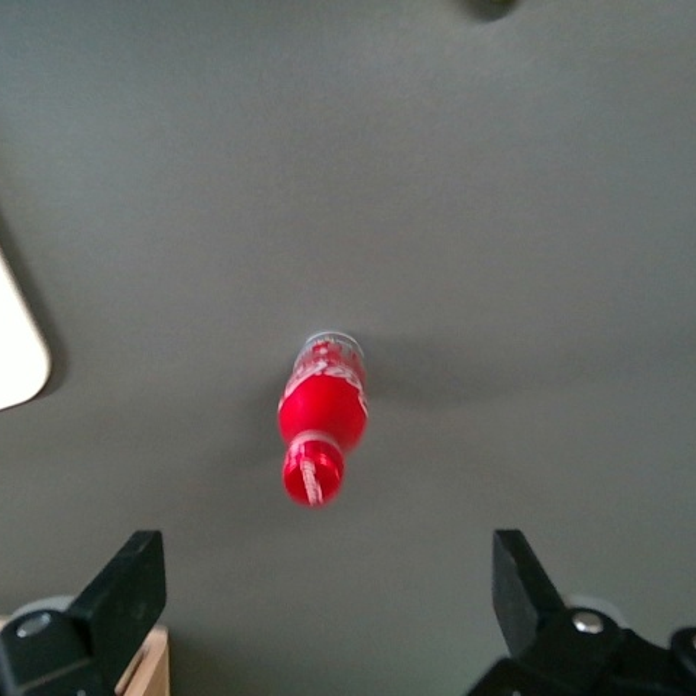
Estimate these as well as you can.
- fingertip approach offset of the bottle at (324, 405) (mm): 134
